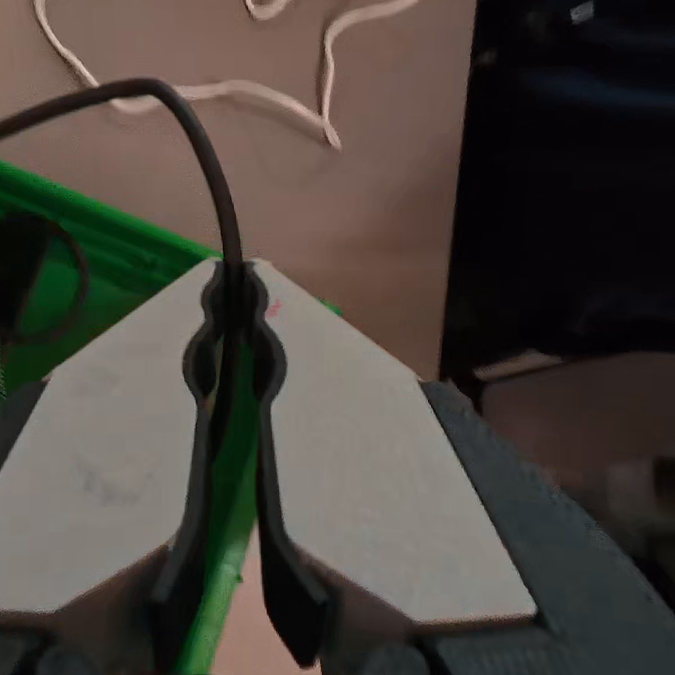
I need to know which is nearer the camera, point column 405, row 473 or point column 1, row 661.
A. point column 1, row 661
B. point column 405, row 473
A
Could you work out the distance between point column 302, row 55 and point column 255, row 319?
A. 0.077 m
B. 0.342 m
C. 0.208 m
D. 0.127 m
B
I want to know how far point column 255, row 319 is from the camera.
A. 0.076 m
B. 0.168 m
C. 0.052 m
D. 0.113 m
D
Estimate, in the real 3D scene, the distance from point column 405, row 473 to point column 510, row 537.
0.014 m.
